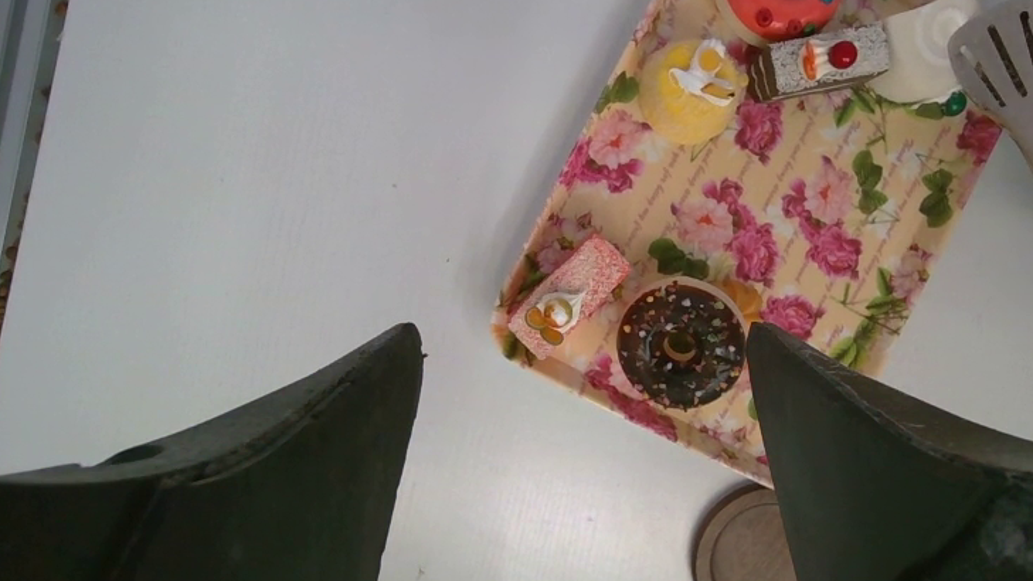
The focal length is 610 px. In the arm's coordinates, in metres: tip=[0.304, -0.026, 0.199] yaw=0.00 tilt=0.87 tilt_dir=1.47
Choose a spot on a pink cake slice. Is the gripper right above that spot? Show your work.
Pink cake slice: at (594, 269)
Spot straight below the gripper: (550, 297)
Gap right in the picture ~ 0.022 m
Gap up in the picture ~ 0.013 m
Picture right, in the arm's axes = (cos(yaw), sin(yaw)) = (cos(0.00), sin(0.00)) = (1.000, 0.000)
Picture up, in the arm's axes = (-sin(yaw), cos(yaw)) = (0.000, 1.000)
Move = gap right * picture right + gap up * picture up = 0.022 * (1.000, 0.000) + 0.013 * (0.000, 1.000) = (0.022, 0.013) m
Goal = tip + move = (0.304, -0.026) + (0.022, 0.013) = (0.326, -0.013) m
Length of the move = sqrt(0.022**2 + 0.013**2) = 0.026 m
Lined up (within 0.02 m)? 0.026 >= 0.02, so no
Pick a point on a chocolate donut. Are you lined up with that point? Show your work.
Chocolate donut: at (682, 340)
Spot straight below the gripper: (550, 297)
Gap right in the picture ~ 0.067 m
Gap up in the picture ~ -0.024 m
Picture right, in the arm's axes = (cos(yaw), sin(yaw)) = (cos(0.00), sin(0.00)) = (1.000, 0.000)
Picture up, in the arm's axes = (-sin(yaw), cos(yaw)) = (0.000, 1.000)
Move = gap right * picture right + gap up * picture up = 0.067 * (1.000, 0.000) + (-0.024) * (0.000, 1.000) = (0.067, -0.024) m
Goal = tip + move = (0.304, -0.026) + (0.067, -0.024) = (0.371, -0.050) m
Length of the move = sqrt(0.067**2 + (-0.024)**2) = 0.071 m
Lined up (within 0.02 m)? 0.071 >= 0.02, so no
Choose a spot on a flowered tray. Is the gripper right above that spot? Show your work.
Flowered tray: at (798, 211)
Spot straight below the gripper: (550, 297)
Gap right in the picture ~ 0.143 m
Gap up in the picture ~ 0.044 m
Picture right, in the arm's axes = (cos(yaw), sin(yaw)) = (cos(0.00), sin(0.00)) = (1.000, 0.000)
Picture up, in the arm's axes = (-sin(yaw), cos(yaw)) = (0.000, 1.000)
Move = gap right * picture right + gap up * picture up = 0.143 * (1.000, 0.000) + 0.044 * (0.000, 1.000) = (0.143, 0.044) m
Goal = tip + move = (0.304, -0.026) + (0.143, 0.044) = (0.447, 0.018) m
Length of the move = sqrt(0.143**2 + 0.044**2) = 0.150 m
Lined up (within 0.02 m)? 0.150 >= 0.02, so no
